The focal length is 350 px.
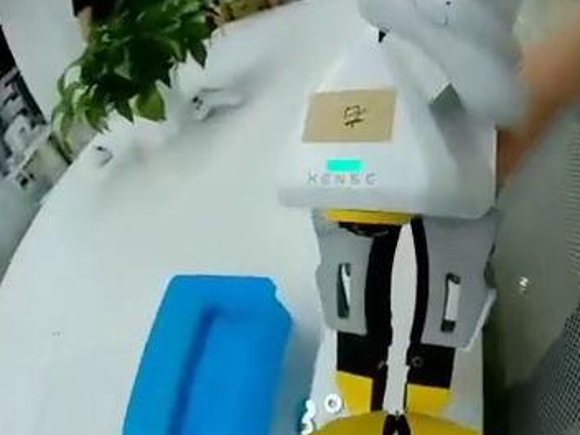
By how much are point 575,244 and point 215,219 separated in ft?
1.295

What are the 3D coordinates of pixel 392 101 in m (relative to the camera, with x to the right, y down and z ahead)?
(0.024, -0.029, 0.080)

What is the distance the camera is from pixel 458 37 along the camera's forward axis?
2.56 inches

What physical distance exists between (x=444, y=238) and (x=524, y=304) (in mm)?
157

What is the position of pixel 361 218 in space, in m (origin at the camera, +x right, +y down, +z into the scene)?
(0.019, 0.000, 0.093)

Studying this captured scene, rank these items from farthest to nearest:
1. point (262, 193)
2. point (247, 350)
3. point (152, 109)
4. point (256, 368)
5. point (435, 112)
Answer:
point (152, 109) > point (262, 193) > point (247, 350) > point (256, 368) > point (435, 112)

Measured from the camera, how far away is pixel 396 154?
78mm

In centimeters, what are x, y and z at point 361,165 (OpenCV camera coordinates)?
(1.7, -1.3, 8.2)

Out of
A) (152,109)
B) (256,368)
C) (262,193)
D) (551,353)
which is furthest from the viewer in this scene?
(152,109)

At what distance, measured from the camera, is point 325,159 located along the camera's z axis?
3.41 inches

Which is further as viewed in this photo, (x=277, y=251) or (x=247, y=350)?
(x=277, y=251)

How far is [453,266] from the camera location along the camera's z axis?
13.0cm

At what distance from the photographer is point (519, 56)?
0.218 ft

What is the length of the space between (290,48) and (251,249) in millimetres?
658

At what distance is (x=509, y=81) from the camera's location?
64mm

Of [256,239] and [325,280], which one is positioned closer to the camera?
[325,280]

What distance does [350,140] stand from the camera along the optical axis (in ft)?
0.275

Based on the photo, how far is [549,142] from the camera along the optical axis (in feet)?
0.718

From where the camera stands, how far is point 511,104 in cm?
6.6

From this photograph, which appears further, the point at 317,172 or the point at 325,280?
the point at 325,280

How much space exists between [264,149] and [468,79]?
461mm

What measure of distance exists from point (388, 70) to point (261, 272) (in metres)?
0.292

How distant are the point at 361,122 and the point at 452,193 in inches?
1.12
